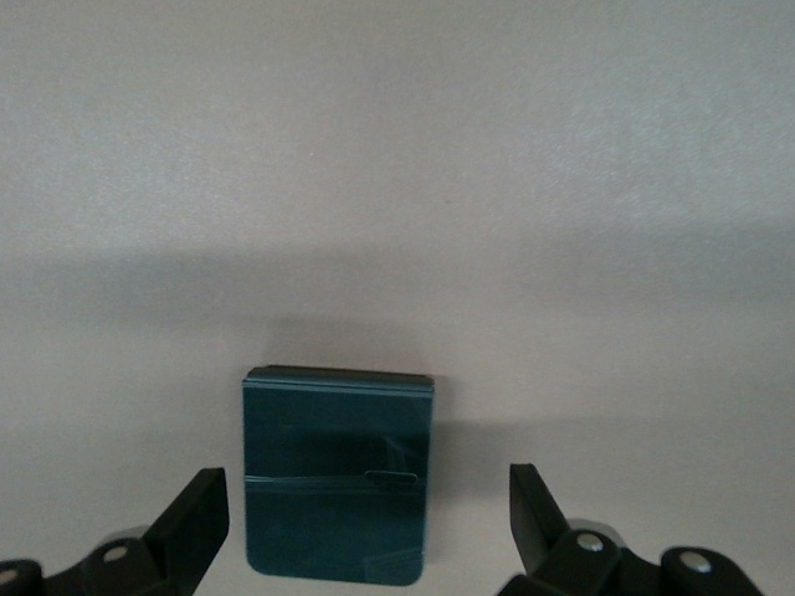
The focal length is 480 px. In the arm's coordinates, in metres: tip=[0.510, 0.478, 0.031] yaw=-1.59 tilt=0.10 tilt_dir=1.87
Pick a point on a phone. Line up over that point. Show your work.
Phone: pixel (337, 477)
Where the gripper would land: (373, 457)
Gap right in the image ≈ -0.014 m
Gap up in the image ≈ -0.008 m
Image right, in the arm's axes = (cos(yaw), sin(yaw)) = (cos(-1.59), sin(-1.59)) = (-0.019, -1.000)
Image up, in the arm's axes = (-sin(yaw), cos(yaw)) = (1.000, -0.019)
Move = gap right × image right + gap up × image up = -0.014 × (-0.019, -1.000) + (-0.008) × (1.000, -0.019) = (-0.008, 0.014) m
Target = tip + move = (0.510, 0.478) + (-0.008, 0.014) = (0.502, 0.492) m
Length of the move = √((-0.008)² + 0.014²) = 0.016 m
Already lined up (within 0.02 m)? 0.016 < 0.02, so yes
